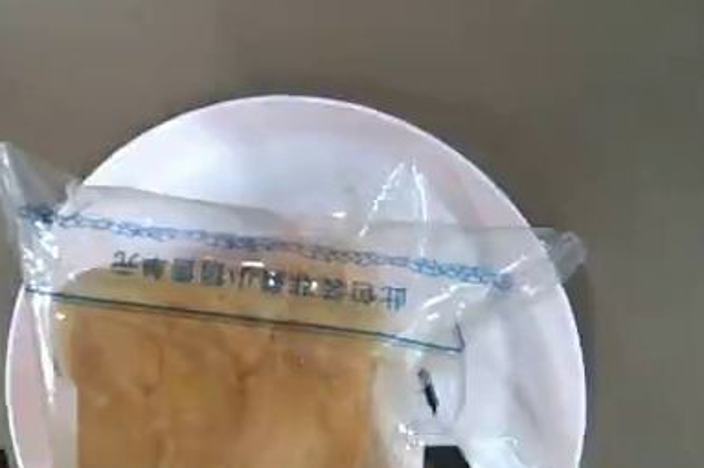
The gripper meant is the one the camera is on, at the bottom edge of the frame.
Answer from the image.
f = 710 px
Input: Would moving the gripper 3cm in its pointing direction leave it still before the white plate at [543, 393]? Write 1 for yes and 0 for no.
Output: 1
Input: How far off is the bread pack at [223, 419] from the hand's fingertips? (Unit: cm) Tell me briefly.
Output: 2.3cm from the fingertips.
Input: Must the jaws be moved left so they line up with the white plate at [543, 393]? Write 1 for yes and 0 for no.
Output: 0
